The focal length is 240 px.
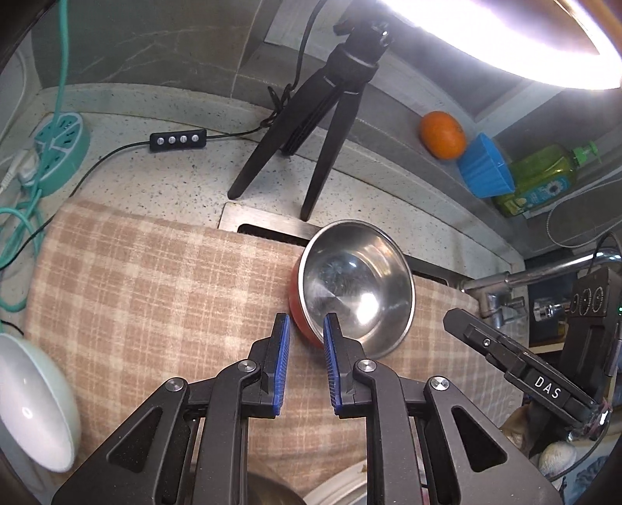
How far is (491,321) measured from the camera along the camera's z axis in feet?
0.957

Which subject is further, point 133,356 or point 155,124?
point 155,124

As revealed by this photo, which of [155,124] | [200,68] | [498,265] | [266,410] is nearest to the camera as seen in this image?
[266,410]

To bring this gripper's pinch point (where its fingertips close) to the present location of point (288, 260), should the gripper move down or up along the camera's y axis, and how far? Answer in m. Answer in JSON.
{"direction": "up", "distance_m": 0.032}

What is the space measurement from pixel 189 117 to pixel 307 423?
0.356 metres

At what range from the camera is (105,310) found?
13.9cm

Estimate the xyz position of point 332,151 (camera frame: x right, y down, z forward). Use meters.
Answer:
(0.021, -0.087, 0.181)

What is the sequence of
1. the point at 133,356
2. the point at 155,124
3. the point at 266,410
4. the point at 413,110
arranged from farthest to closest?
1. the point at 413,110
2. the point at 155,124
3. the point at 133,356
4. the point at 266,410

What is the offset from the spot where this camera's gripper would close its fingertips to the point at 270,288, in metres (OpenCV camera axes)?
(-0.031, -0.008, 0.073)

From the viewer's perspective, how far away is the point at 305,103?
141 mm

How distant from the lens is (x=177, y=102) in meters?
0.207

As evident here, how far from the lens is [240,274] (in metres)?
0.197

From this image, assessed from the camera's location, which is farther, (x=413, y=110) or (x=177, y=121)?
(x=413, y=110)

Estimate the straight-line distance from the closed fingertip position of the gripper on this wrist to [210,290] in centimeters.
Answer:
9.5

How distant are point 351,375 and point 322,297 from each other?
127 mm

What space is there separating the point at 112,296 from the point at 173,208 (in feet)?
0.360

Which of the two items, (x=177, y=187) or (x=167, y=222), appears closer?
(x=167, y=222)

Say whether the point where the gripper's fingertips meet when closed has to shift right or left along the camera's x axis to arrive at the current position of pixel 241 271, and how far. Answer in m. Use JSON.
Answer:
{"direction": "left", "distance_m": 0.056}

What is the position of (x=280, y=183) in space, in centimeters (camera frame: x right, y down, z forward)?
(-3.1, -8.9, 27.4)

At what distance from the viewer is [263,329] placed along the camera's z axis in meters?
0.190

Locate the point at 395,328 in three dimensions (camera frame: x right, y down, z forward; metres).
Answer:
(0.076, 0.060, 0.189)

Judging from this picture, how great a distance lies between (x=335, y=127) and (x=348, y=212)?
0.153 m

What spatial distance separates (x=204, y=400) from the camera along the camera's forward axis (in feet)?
0.204

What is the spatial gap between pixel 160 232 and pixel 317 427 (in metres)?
0.223

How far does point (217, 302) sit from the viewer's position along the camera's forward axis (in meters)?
0.182

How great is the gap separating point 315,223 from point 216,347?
17.5cm

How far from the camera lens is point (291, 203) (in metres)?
0.272
